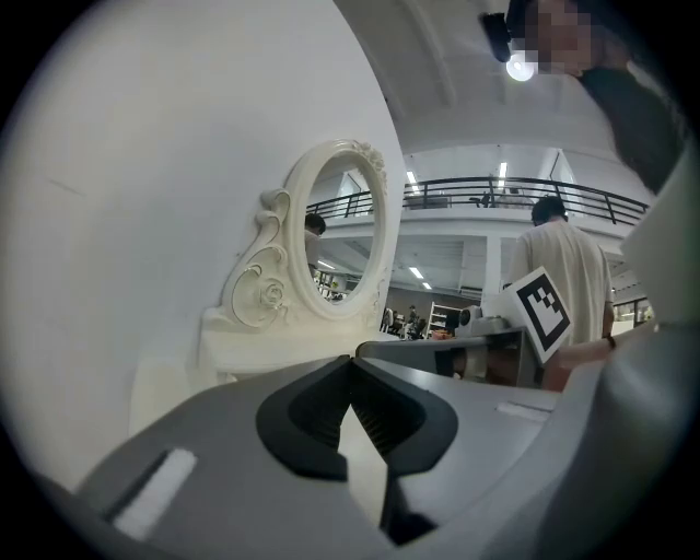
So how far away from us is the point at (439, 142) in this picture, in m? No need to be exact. Approximately 3.46 meters
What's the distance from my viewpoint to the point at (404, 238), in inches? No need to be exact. Approximately 140 inches
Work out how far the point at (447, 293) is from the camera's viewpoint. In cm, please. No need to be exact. Approximately 584 centimeters
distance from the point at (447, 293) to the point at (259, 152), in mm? Approximately 6892 millimeters
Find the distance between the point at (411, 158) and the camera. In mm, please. Approximately 4255 millimeters
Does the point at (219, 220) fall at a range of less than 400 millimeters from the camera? Yes
